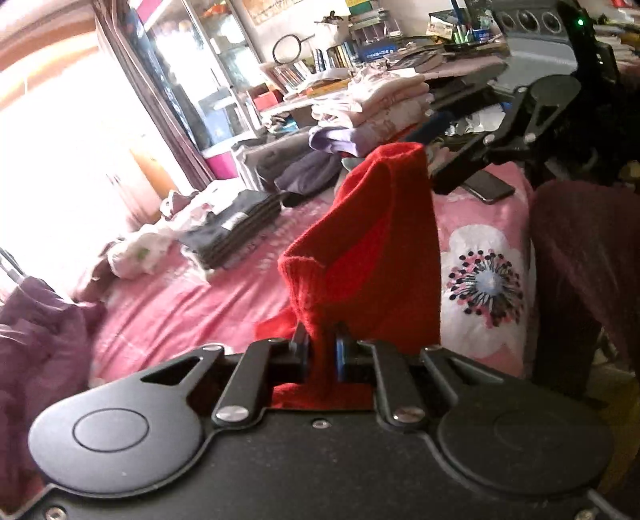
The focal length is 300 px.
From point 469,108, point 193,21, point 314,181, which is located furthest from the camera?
point 193,21

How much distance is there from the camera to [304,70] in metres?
1.458

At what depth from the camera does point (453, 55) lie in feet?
3.091

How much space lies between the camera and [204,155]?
214.3 centimetres

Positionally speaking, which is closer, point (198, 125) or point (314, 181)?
point (314, 181)

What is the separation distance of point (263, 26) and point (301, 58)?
0.397m

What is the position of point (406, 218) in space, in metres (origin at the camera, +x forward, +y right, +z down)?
(0.169, 0.050, -0.023)

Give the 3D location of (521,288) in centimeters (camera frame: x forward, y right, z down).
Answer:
(33.7, 27.0, 4.1)

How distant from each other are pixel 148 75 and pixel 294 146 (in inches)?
76.83

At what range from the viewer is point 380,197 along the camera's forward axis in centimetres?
16.2

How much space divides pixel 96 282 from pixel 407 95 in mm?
998

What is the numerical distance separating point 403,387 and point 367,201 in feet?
0.358

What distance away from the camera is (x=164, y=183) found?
3047mm

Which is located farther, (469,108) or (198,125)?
(198,125)

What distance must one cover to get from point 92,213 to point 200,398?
11.816 ft

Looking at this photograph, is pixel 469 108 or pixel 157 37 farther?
pixel 157 37

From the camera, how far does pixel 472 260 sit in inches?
15.03

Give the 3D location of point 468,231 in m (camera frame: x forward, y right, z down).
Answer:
(0.424, 0.228, -0.041)

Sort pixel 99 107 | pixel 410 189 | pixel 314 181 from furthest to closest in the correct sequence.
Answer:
pixel 99 107 → pixel 314 181 → pixel 410 189

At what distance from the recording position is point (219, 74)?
153.9 cm

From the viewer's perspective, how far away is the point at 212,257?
1.810 ft

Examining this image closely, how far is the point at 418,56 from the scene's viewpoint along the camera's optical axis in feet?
3.260

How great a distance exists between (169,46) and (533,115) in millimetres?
2407
